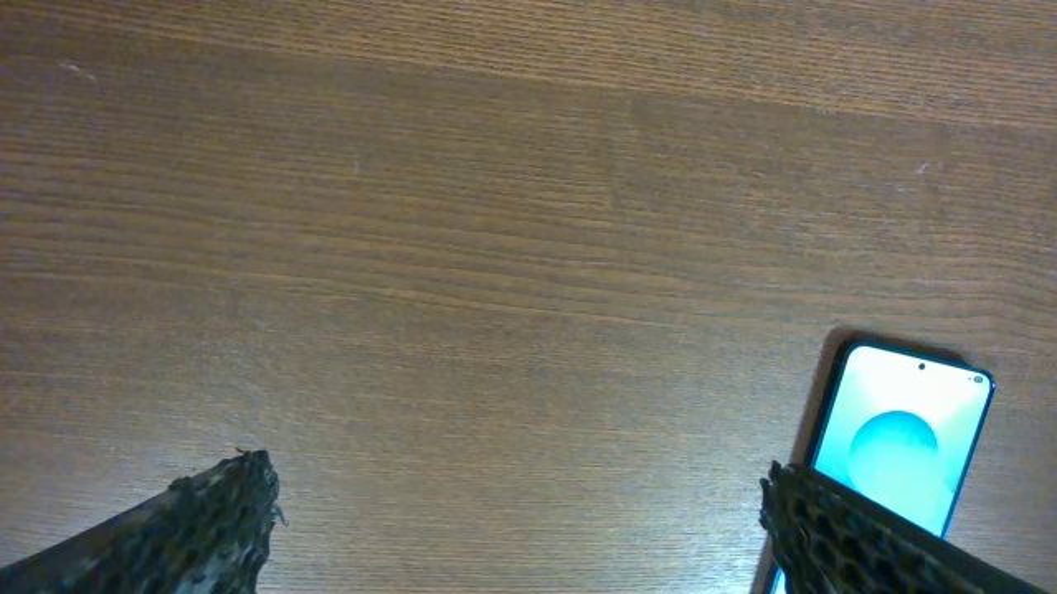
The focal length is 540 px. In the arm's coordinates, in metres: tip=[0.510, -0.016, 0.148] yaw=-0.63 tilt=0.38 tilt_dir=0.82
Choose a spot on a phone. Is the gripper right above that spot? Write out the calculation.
Phone: at (909, 398)
Where the gripper would land: (510, 344)
Error right in the image ~ 0.192 m
Error up in the image ~ -0.024 m
Image right, in the arm's axes = (cos(yaw), sin(yaw)) = (cos(-0.63), sin(-0.63)) = (0.808, -0.589)
Image up, in the arm's axes = (-sin(yaw), cos(yaw)) = (0.589, 0.808)
Move = error right * image right + error up * image up = 0.192 * (0.808, -0.589) + (-0.024) * (0.589, 0.808) = (0.141, -0.132) m
Target = tip + move = (0.510, -0.016) + (0.141, -0.132) = (0.651, -0.148) m
Length of the move = sqrt(0.141**2 + (-0.132)**2) = 0.193 m
Lined up (within 0.02 m)? 0.193 >= 0.02, so no
